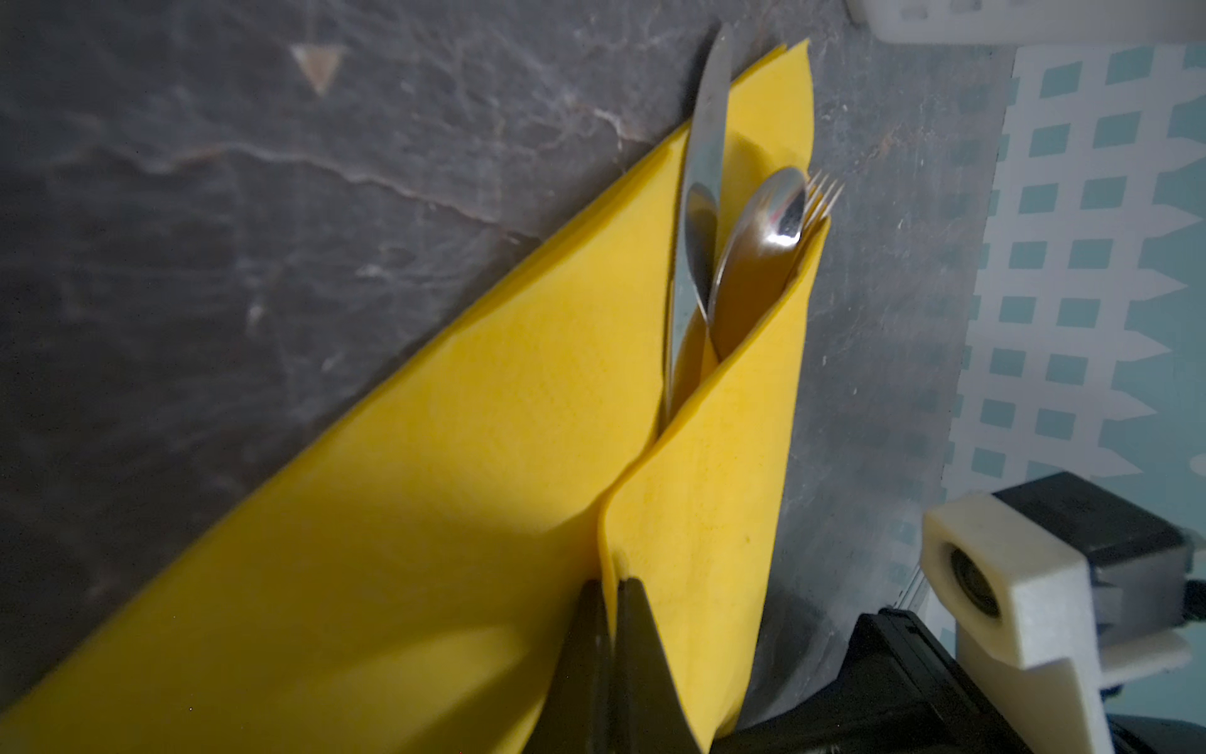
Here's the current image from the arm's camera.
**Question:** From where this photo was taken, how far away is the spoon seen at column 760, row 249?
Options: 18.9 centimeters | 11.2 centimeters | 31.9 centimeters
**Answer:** 11.2 centimeters

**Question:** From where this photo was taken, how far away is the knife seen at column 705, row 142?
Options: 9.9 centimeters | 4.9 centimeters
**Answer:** 9.9 centimeters

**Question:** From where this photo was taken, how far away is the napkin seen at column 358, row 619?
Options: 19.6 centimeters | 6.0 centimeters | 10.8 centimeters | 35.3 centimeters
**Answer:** 6.0 centimeters

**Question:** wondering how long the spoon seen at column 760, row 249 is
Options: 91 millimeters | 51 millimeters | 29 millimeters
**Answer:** 51 millimeters

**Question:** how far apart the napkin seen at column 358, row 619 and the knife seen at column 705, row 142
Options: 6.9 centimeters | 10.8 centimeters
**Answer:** 10.8 centimeters

